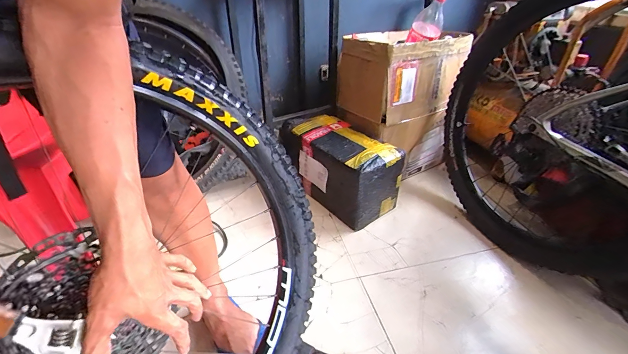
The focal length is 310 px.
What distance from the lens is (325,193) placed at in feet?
3.39

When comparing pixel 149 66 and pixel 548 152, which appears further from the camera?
pixel 548 152

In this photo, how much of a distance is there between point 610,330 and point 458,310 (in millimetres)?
331

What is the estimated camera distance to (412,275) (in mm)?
834

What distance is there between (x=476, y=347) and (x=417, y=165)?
0.70 m

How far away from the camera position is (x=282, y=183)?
0.53 metres

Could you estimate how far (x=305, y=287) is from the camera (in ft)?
1.88

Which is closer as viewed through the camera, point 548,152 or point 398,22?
point 548,152

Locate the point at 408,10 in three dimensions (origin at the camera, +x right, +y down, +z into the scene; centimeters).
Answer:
(35.9, -62.8, 118.4)

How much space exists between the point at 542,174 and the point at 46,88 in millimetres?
1110

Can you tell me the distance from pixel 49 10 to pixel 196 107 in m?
0.18

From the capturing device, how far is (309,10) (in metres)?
1.19

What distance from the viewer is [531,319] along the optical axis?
0.74 m

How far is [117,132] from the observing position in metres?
0.31

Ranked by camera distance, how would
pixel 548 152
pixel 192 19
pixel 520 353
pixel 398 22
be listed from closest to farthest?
pixel 520 353 → pixel 548 152 → pixel 192 19 → pixel 398 22

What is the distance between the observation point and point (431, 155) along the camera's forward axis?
1.20 meters

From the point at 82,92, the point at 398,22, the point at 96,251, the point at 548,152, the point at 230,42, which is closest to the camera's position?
the point at 82,92

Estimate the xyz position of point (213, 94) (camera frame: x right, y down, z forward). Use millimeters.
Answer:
(-142, -116, 442)

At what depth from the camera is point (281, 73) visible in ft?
4.23

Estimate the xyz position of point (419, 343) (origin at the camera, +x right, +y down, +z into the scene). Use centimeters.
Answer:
(23.5, 37.1, 70.2)

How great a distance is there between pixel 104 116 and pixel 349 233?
77.7 centimetres

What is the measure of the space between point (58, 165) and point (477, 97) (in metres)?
1.28

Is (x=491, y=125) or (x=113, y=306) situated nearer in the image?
(x=113, y=306)
